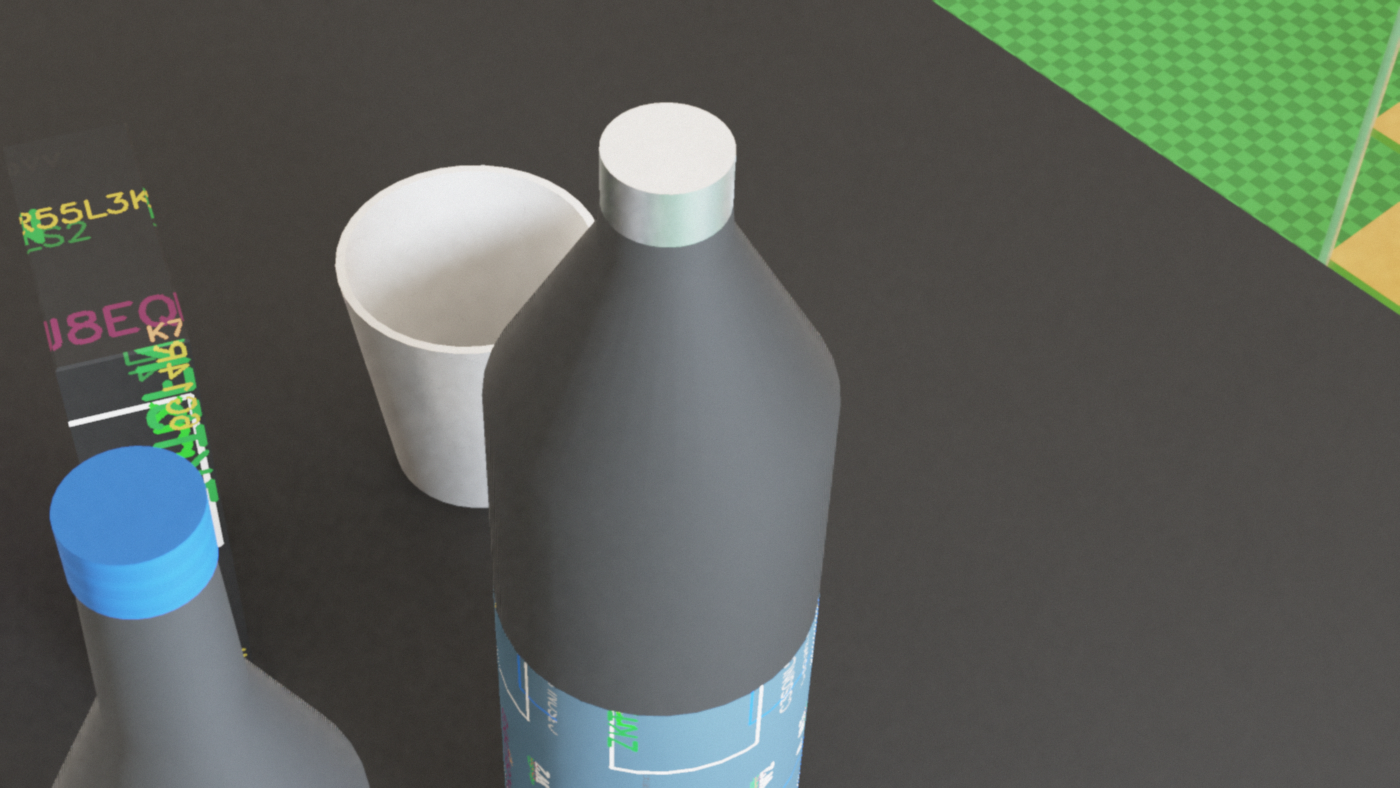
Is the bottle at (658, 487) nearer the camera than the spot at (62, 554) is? No.
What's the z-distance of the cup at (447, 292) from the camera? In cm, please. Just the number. 84.3
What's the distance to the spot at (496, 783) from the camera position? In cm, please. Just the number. 75.6
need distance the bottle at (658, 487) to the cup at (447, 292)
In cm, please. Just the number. 33.0
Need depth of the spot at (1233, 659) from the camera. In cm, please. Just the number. 79.8
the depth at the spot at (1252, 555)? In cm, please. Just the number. 83.0
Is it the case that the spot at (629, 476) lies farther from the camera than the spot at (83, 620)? Yes.
